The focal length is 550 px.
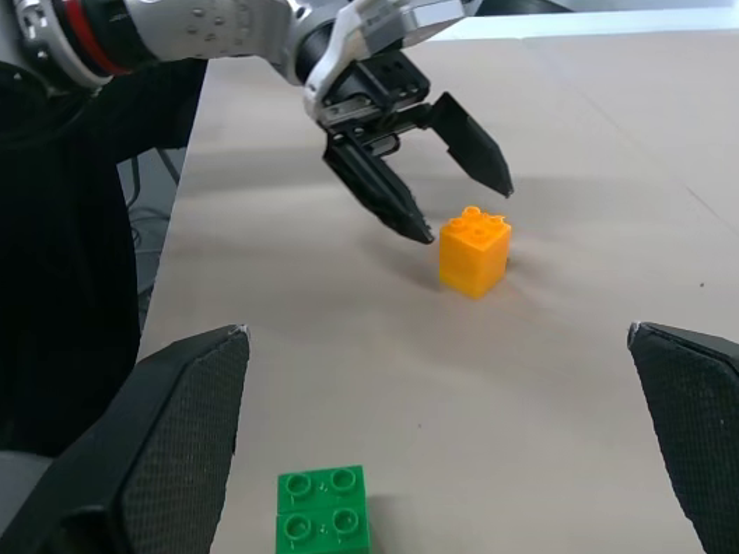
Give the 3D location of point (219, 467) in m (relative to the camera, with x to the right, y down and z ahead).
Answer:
(-0.023, 0.029, 0.085)

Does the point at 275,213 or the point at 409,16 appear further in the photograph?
the point at 275,213

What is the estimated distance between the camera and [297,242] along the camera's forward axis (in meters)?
0.363

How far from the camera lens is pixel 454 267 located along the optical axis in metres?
0.316

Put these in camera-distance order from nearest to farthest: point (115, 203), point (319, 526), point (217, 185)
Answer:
point (319, 526) → point (217, 185) → point (115, 203)

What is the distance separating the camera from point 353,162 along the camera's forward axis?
11.46 inches

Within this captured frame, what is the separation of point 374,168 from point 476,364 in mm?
114

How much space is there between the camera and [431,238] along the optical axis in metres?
0.298

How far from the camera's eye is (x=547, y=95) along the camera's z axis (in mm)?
546

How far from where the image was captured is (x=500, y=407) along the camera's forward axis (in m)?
0.254

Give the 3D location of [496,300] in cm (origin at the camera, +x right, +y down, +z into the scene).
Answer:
(7.2, 1.3, 31.3)

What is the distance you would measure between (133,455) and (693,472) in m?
0.078

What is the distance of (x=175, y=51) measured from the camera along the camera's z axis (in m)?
0.310

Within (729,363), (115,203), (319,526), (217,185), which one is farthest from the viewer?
(115,203)

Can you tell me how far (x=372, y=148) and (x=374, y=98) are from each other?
0.033 meters

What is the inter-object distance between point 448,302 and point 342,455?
0.369ft

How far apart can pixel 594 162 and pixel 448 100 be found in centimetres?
17.0

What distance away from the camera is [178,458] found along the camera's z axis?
2.75 inches

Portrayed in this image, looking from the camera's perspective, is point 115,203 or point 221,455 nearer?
point 221,455

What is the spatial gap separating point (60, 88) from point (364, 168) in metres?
0.184

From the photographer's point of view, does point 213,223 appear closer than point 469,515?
No

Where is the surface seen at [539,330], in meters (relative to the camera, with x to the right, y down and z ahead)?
(0.091, 0.029, 0.292)

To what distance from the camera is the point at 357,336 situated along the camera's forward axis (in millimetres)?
295
